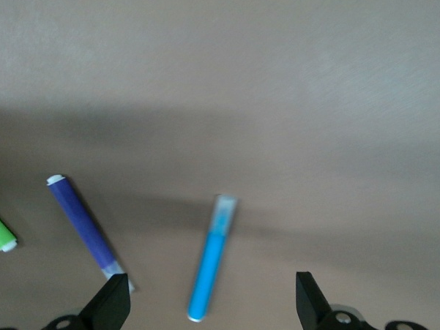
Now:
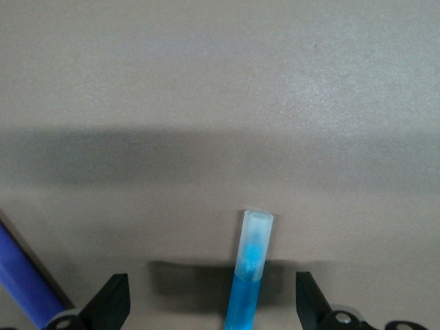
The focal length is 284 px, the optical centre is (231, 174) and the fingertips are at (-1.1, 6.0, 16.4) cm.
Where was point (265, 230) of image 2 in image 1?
[230, 207]
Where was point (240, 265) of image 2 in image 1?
[213, 226]
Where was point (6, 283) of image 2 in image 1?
[73, 222]
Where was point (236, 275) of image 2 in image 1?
[210, 232]
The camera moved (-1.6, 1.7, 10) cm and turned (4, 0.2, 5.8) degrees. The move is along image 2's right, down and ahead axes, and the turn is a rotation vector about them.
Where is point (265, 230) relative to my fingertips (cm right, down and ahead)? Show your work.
Match in image 1: (230, 207)
Lens distortion: small
Without the rotation = (230, 207) rotated by (-4, -0.2, -5.8) degrees = (233, 227)
Disparity in x = 233 - 265 = -32 px
Pixels from centre = 233 - 231 = 2 px
Depth = (focal length * move right - pixels from centre * move ahead) / disparity = (284 * (-1.6) - 2 * 10) / (-32) = (-454.4 - 20) / (-32) = -474.4 / (-32) = 14.8 cm
Right of the camera = (x - centre x) * depth / focal length = (265 - 231) * 14.8 / 284 = 1.8 cm
Down from the camera = (y - centre y) * depth / focal length = (230 - 174) * 14.8 / 284 = 2.9 cm
Offset = (right, down, depth) - fingertips = (1.8, 2.9, 14.8) - (-1.1, 6.0, 16.4) = (2.9, -3.1, -1.6) cm
Between the fingers? no
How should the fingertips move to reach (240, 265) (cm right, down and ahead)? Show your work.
Match in image 1: (213, 226)
Lens distortion: small
Without the rotation = (213, 226) rotated by (-4, -0.2, -5.8) degrees = (218, 248)
Disparity in x = 218 - 240 = -22 px
Pixels from centre = 218 - 231 = -13 px
Depth = (focal length * move right - pixels from centre * move ahead) / disparity = (284 * (-1.6) - (-13) * 10) / (-22) = (-454.4 - (-130)) / (-22) = -324.4 / (-22) = 14.7 cm
Right of the camera = (x - centre x) * depth / focal length = (240 - 231) * 14.7 / 284 = 0.5 cm
Down from the camera = (y - centre y) * depth / focal length = (265 - 174) * 14.7 / 284 = 4.7 cm
Offset = (right, down, depth) - fingertips = (0.5, 4.7, 14.7) - (-1.1, 6.0, 16.4) = (1.6, -1.3, -1.7) cm
Between the fingers? maybe
